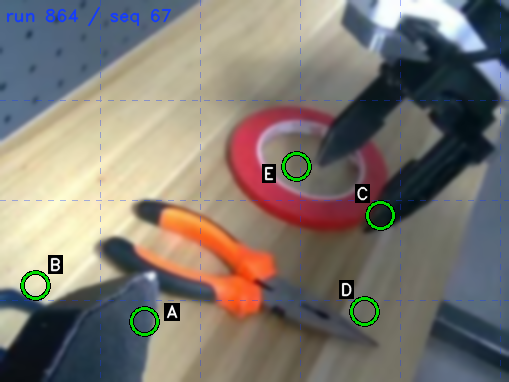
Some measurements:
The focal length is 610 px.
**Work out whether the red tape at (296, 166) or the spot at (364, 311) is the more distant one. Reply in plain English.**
Measured from the camera, the farther of the red tape at (296, 166) and the spot at (364, 311) is the red tape at (296, 166).

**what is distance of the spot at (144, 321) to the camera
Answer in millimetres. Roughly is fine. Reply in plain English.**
The distance between the camera and the spot at (144, 321) comes out to 99 millimeters.

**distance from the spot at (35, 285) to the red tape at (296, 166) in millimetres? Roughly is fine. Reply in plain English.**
The direct distance between the spot at (35, 285) and the red tape at (296, 166) works out to 186 millimeters.

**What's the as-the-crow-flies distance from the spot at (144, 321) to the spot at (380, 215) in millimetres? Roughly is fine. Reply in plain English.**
The distance from the spot at (144, 321) to the spot at (380, 215) is 266 millimeters.

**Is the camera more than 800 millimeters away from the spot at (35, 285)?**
No.

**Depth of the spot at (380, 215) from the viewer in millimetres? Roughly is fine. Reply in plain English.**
Relative to the camera, the spot at (380, 215) sits at a depth of 349 millimeters.

